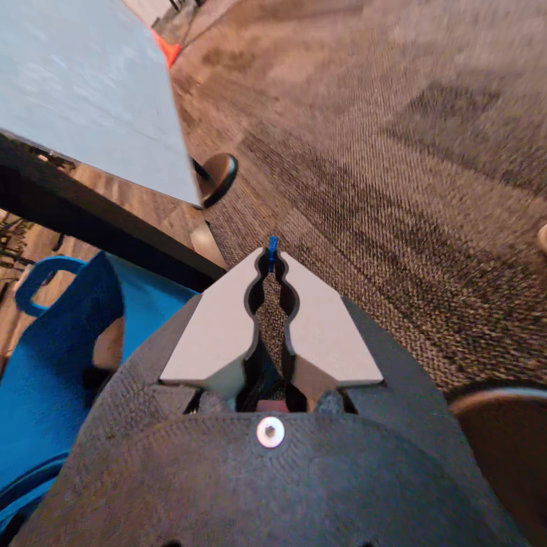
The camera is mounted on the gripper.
- Looking at this photo, what's the depth of pixel x=456, y=179?
- roughly 400 mm
- Give me the range from the camera to pixel x=25, y=232.
- roughly 2945 mm
- Is pixel x=516, y=247 at less than 250 mm from the camera?
- no
- Is pixel x=149, y=3 or pixel x=485, y=399 the nearer one?
- pixel x=485, y=399
- In this picture, how far from the camera is pixel x=301, y=356?
- roughly 70 mm
